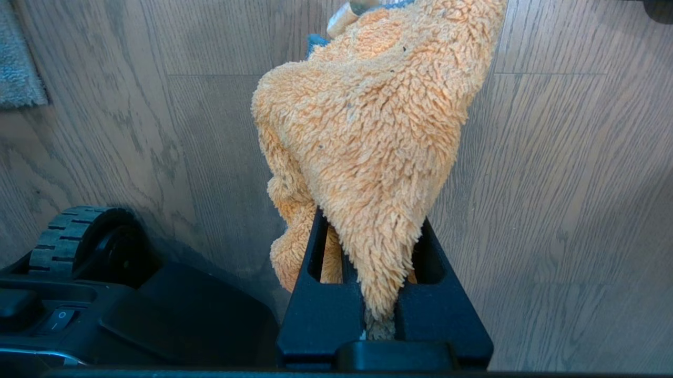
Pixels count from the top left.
Taking depth into account, what's the distance between the spot at pixel <610, 311> and the wheel near <73, 230>? (in cm)
78.8

Quick sanity check: the spot at pixel <564, 333> more than 90 cm out from the camera?
No.

Tell me the distance between the camera and the wheel near <73, 230>. (in cm)
39.5

please estimate depth for the spot at pixel <595, 98>
(in cm)
39.7

At what distance from the camera does the spot at pixel <163, 106> appear? (in cm)
41.9

Estimate depth: the spot at pixel <624, 216>. (in cm)
46.5

Work out which of the spot at pixel <610, 311> and the spot at pixel <41, 264> is closer to the camera.
spot at pixel <41, 264>

